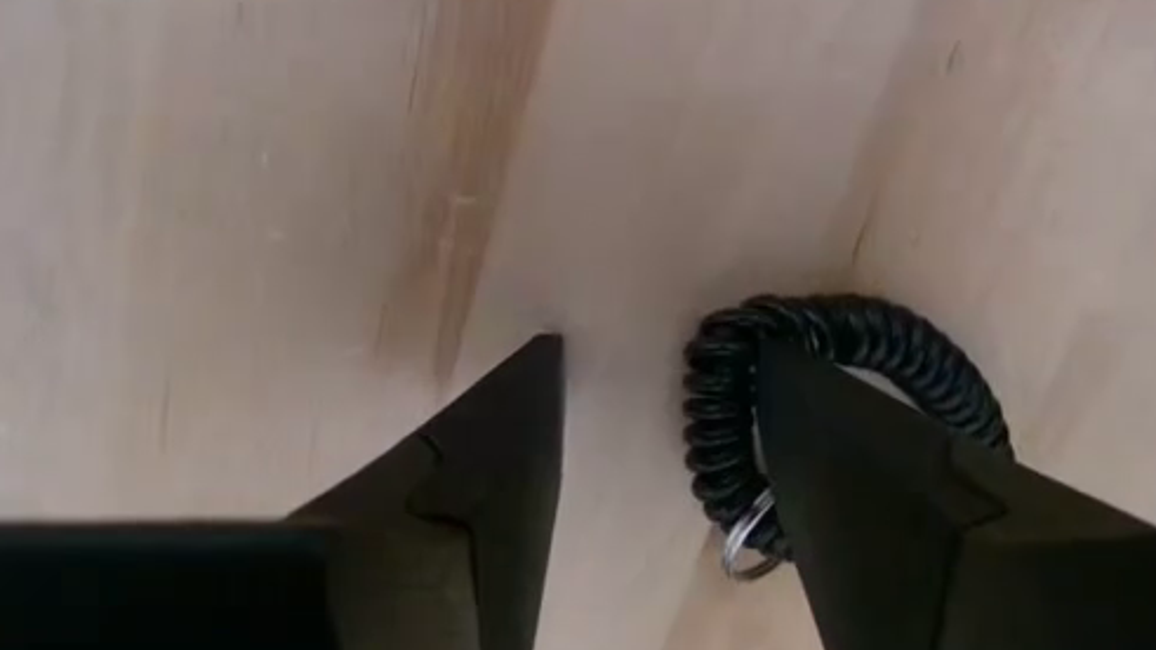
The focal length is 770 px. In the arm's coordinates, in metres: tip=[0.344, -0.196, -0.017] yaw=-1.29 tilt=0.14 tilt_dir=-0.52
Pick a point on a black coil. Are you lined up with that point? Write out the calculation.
Black coil: pixel (853, 330)
Spot straight below the gripper: (665, 377)
Error right in the picture ≈ 0.020 m
Error up in the picture ≈ 0.013 m
Picture right, in the arm's axes = (cos(yaw), sin(yaw)) = (cos(-1.29), sin(-1.29)) = (0.277, -0.961)
Picture up, in the arm's axes = (-sin(yaw), cos(yaw)) = (0.961, 0.277)
Move = error right × picture right + error up × picture up = 0.020 × (0.277, -0.961) + 0.013 × (0.961, 0.277) = (0.018, -0.016) m
New position = tip + move = (0.344, -0.196) + (0.018, -0.016) = (0.362, -0.212) m
Distance to move = √(0.018² + (-0.016)²) = 0.024 m
Lined up (within 0.02 m)? 0.024 ≥ 0.02, so no
